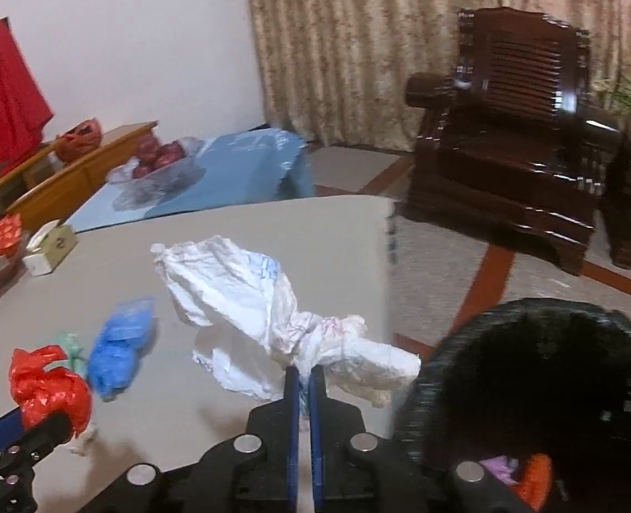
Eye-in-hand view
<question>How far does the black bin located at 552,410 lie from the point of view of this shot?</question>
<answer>Close to 12.9 inches.</answer>
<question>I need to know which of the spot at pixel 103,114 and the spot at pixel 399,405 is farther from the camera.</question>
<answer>The spot at pixel 103,114, it's more distant.</answer>
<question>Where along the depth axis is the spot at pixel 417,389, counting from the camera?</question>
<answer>It's roughly 10.5 inches from the lens.</answer>
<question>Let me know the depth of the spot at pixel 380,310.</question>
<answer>Its depth is about 15.5 inches.</answer>
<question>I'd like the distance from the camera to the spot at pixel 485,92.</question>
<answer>It's 56.4 inches away.</answer>
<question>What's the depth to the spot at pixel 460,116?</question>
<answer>Approximately 54.3 inches.</answer>
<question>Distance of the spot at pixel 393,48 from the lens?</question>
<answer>Close to 71.9 inches.</answer>
